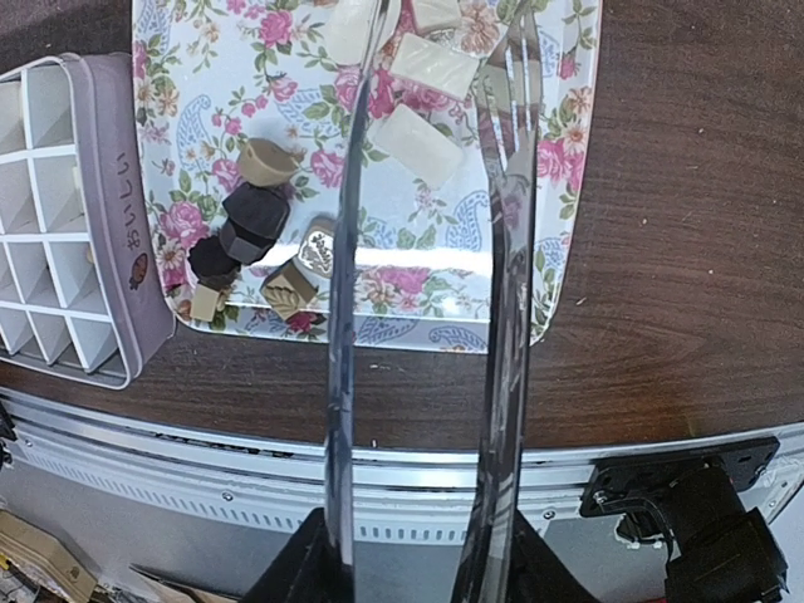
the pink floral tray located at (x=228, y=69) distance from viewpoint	171 mm
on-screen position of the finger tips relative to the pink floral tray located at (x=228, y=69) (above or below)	below
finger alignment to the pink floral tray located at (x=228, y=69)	left 88 mm, up 118 mm
